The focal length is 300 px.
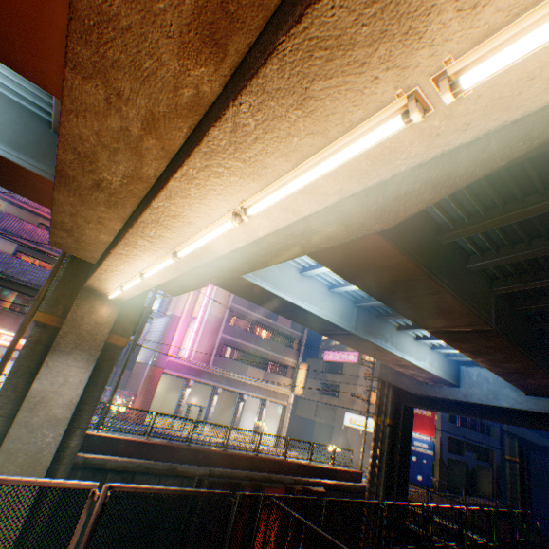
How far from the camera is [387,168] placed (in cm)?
282

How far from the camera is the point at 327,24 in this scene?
1917 mm

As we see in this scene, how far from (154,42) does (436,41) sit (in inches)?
98.7

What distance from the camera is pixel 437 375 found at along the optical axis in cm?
1751

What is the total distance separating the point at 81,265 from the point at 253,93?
1191 cm

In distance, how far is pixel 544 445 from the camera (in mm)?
33178

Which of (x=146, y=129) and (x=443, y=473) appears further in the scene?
(x=443, y=473)

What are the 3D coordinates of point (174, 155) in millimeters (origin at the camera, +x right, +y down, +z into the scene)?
(-1412, -1675, 4341)

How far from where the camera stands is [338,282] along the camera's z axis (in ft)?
42.4

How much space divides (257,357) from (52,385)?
23.8 metres

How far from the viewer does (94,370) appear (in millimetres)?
11466

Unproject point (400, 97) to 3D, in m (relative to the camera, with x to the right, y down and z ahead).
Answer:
(0.90, -1.26, 2.19)

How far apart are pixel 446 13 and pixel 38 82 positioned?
5.84 meters

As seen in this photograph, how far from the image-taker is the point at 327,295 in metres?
13.0

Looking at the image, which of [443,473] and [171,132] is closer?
[171,132]

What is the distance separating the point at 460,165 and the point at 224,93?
2871 millimetres

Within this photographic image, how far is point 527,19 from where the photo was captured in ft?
5.41

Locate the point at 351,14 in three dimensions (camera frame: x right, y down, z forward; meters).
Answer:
(0.46, -1.54, 1.84)

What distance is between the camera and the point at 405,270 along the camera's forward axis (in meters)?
7.41

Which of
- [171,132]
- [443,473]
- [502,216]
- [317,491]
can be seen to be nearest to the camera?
[171,132]

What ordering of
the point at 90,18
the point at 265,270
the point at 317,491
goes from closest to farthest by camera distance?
the point at 90,18 → the point at 265,270 → the point at 317,491

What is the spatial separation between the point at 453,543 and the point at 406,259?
1071cm
